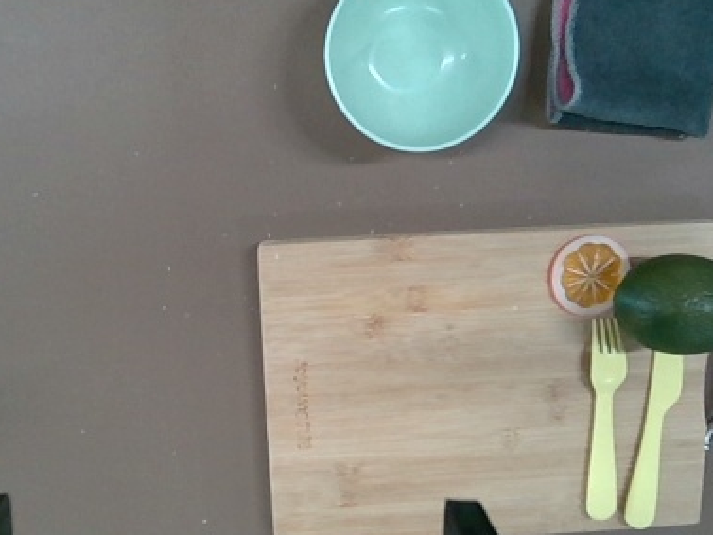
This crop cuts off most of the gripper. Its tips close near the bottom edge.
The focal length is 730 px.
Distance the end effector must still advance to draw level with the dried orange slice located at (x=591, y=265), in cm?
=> 34.7
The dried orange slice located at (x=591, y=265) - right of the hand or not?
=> Yes.
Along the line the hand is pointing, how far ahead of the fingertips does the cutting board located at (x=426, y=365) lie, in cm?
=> 35.8
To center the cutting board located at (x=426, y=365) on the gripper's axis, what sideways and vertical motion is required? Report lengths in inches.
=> right by 4.6, down by 2.6
